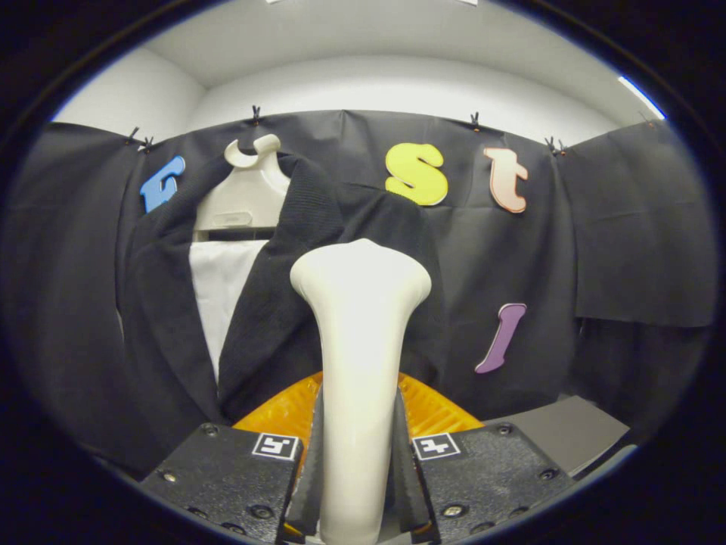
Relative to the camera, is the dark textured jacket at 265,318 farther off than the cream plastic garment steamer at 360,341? Yes
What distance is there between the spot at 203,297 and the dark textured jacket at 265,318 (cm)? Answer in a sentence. From the spot at 203,297 to the dark textured jacket at 265,318 it is 8 centimeters.
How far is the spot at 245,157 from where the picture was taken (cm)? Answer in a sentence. Along the camera's viewing axis, the spot at 245,157 is 24 centimeters out.
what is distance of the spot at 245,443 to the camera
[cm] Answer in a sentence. The spot at 245,443 is at a depth of 5 centimeters.
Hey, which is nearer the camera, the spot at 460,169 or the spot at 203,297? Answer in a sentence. Of the two, the spot at 460,169 and the spot at 203,297, the one nearest the camera is the spot at 203,297.
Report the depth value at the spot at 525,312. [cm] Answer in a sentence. The spot at 525,312 lies at roughly 72 centimeters from the camera.
